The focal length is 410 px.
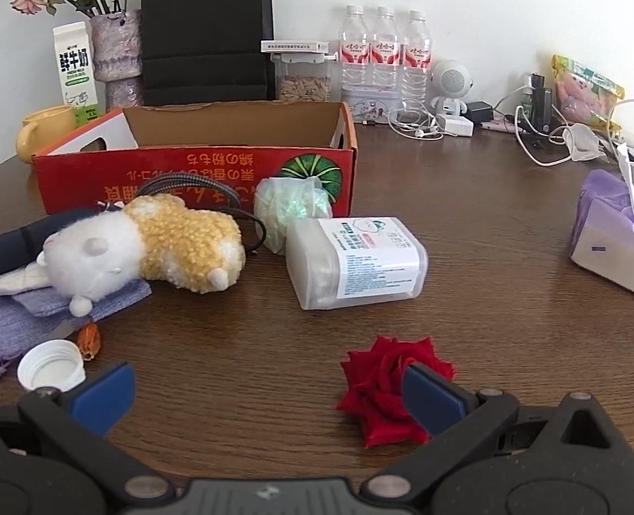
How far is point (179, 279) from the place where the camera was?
0.253 meters

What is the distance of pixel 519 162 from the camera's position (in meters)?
0.588

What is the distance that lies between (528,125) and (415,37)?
292mm

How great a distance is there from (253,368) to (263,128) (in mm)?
400

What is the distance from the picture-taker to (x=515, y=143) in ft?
2.286

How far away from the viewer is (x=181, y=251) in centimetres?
24.5

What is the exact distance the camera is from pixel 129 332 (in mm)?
239

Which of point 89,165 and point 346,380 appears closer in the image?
point 346,380

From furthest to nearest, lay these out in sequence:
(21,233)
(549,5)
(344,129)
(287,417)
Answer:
(549,5) > (344,129) > (21,233) > (287,417)

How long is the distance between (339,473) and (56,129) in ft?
2.079

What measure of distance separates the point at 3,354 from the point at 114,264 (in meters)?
0.096

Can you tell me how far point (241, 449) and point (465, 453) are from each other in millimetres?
139

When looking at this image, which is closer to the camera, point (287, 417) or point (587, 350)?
point (287, 417)

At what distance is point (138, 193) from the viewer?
0.940ft

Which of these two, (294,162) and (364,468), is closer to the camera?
(364,468)

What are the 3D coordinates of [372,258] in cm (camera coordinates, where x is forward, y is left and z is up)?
(25.1, -3.4, -0.1)

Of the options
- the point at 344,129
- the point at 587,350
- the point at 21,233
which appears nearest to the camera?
the point at 587,350

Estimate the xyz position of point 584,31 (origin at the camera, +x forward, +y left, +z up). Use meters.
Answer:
(0.672, -0.614, 0.500)

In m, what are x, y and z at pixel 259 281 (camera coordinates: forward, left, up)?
(0.293, 0.041, -0.017)

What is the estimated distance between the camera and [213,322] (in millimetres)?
254

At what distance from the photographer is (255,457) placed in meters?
0.175

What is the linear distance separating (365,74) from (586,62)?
20.88 inches

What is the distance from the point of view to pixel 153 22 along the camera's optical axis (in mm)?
654
